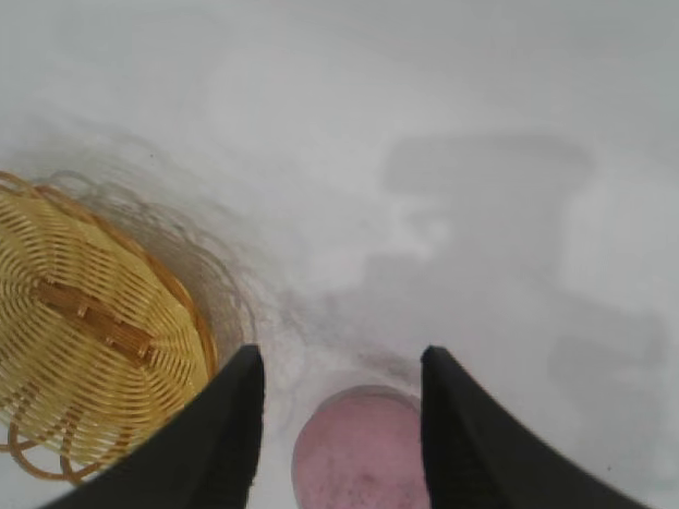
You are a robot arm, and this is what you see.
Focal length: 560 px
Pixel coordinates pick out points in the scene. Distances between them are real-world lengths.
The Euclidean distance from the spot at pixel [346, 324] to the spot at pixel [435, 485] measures 14.9 centimeters.
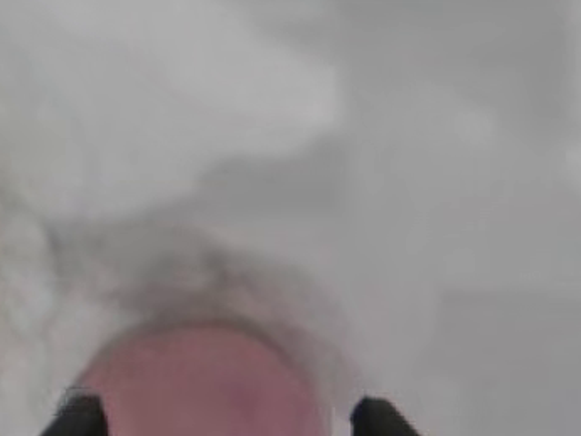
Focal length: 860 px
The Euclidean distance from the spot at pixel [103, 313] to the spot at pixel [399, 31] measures 9.6 centimeters.
